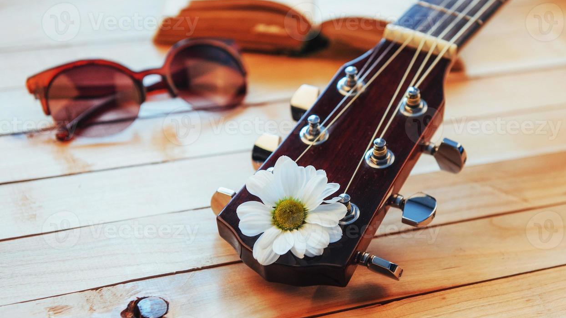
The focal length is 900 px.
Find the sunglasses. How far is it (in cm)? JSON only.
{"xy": [127, 90], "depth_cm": 61.2}
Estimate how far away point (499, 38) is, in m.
0.711
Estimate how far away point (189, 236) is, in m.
0.544
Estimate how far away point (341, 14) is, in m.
0.658
